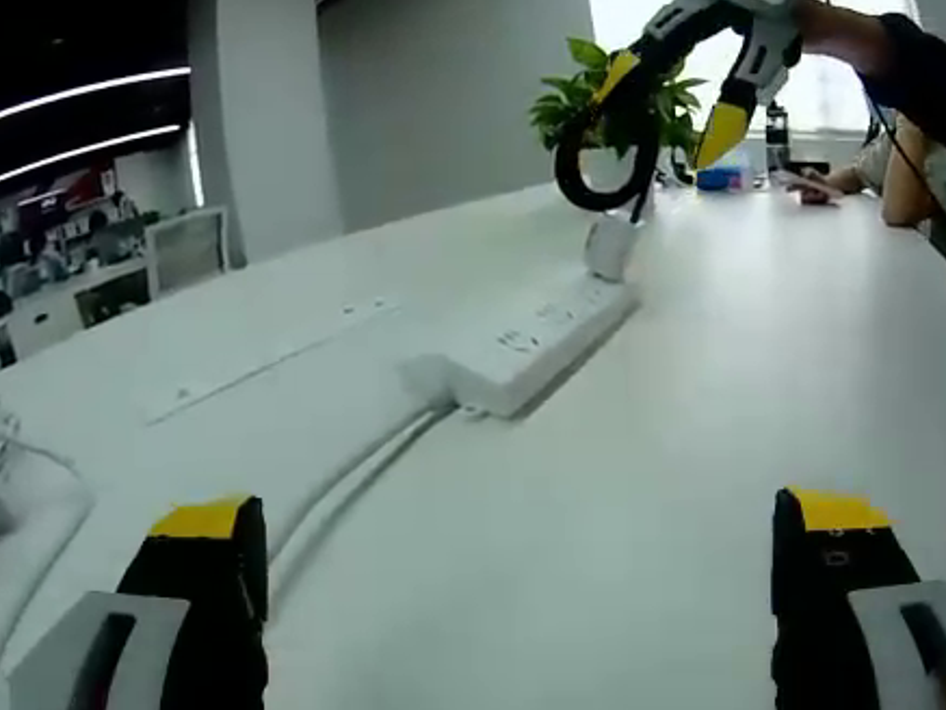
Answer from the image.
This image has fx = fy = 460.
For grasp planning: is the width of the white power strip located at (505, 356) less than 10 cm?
Yes
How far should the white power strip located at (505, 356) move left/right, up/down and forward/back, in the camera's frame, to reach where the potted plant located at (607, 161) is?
19.7 cm right / 29.0 cm up / 61.3 cm forward
